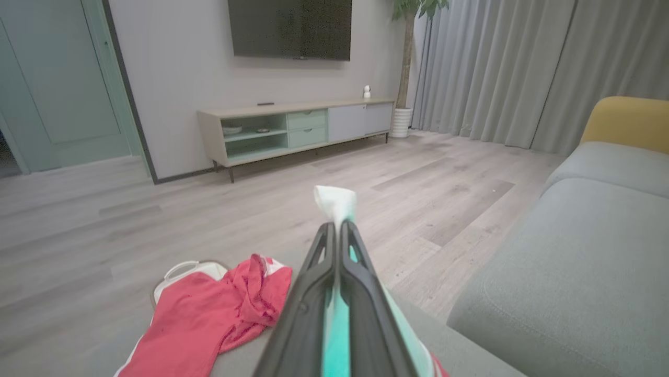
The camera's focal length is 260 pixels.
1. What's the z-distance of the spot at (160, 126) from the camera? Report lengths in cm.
about 182.7 centimetres
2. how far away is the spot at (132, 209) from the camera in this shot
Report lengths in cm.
about 161.7 centimetres
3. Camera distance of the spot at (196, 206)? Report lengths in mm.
about 1667 millimetres
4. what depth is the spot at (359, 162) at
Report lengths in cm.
about 247.1 centimetres
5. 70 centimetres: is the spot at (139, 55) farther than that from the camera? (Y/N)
Y
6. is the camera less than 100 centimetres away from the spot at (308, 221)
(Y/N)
N
